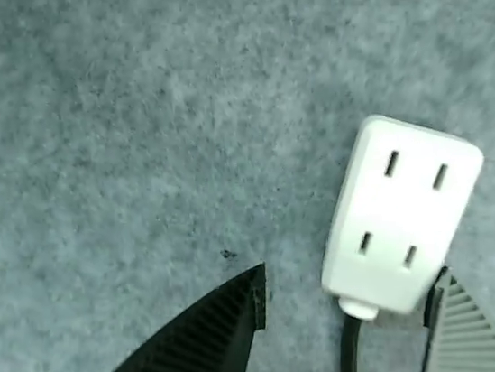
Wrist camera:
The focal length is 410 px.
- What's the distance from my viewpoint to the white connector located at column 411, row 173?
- The camera is 10 cm from the white connector located at column 411, row 173.
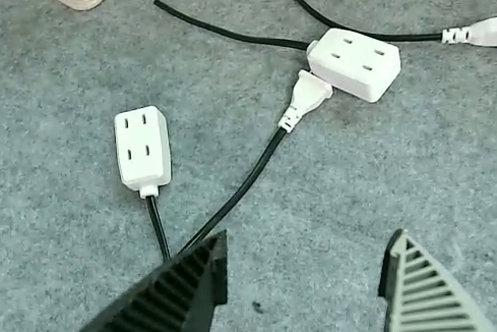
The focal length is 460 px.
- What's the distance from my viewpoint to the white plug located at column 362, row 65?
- The camera is 26 cm from the white plug located at column 362, row 65.
